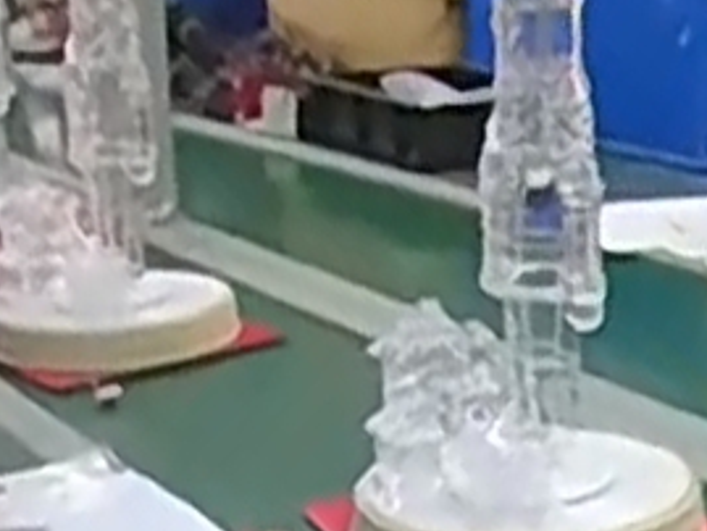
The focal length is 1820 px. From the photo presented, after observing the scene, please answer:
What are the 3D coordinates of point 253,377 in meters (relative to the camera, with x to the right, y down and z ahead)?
(-0.084, 0.095, 1.548)

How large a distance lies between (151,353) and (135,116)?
0.21m

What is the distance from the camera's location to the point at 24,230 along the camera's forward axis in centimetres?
167.2

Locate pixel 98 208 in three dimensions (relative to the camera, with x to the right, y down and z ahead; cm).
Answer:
(-21.9, -4.8, 159.9)

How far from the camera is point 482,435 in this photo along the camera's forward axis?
1.10 m

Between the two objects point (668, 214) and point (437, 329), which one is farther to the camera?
point (668, 214)

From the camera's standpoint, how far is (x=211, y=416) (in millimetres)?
1515

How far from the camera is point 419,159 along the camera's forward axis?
2.54 meters

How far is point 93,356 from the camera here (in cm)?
156.1

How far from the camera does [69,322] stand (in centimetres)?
155.6

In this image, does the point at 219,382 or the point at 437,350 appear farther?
the point at 219,382

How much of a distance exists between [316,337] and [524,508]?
54.3cm

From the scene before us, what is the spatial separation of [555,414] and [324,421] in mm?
457

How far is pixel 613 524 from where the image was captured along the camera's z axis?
3.451 feet

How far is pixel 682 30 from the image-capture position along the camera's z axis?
2.46 meters

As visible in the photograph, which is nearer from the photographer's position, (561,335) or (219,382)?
(561,335)

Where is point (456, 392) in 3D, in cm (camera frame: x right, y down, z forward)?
(6.4, 8.0, 113.2)

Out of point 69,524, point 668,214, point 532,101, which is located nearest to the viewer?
point 532,101

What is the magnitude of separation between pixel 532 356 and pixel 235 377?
1.654 feet

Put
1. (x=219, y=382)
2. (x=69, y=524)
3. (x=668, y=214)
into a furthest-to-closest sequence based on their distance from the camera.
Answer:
1. (x=668, y=214)
2. (x=219, y=382)
3. (x=69, y=524)

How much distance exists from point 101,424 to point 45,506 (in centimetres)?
26.0

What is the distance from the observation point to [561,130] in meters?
1.05

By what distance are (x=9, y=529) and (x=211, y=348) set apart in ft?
1.41
